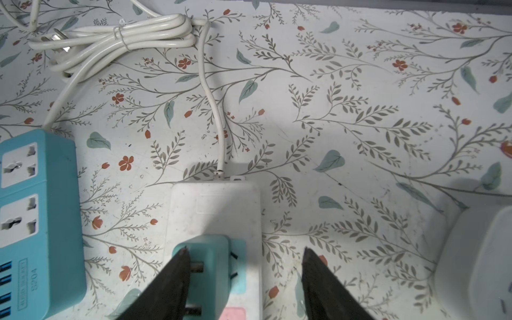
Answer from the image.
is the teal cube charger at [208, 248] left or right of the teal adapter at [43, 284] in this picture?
Right
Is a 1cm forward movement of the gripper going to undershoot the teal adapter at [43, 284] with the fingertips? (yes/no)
Yes
